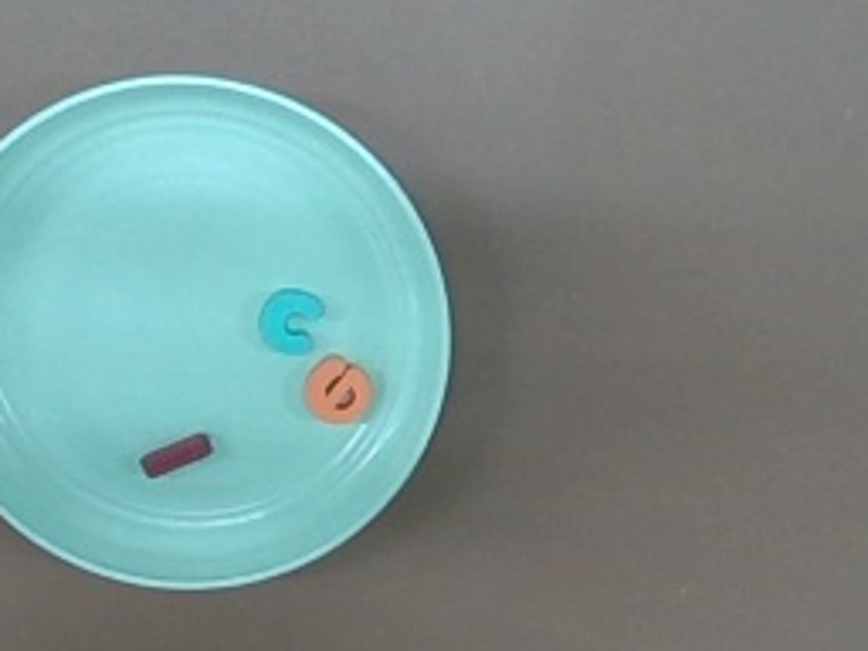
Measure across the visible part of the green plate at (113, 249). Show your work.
Physical size ≈ 19.6 cm
Edge pixels: (2, 514), (364, 152)
Apparent size = √((364 - 2)² + (514 - 152)²) = 512 px
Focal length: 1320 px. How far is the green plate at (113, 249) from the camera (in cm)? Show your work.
Distance from the camera = focal length · physical size / apparent size = 1320 · 19.6 / 512 = 50.5 cm
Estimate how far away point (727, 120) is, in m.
0.50
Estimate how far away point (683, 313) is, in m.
0.52
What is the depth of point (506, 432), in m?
0.53
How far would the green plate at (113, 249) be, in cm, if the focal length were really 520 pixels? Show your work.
Distance from the camera = focal length · physical size / apparent size = 520 · 19.6 / 512 = 19.9 cm
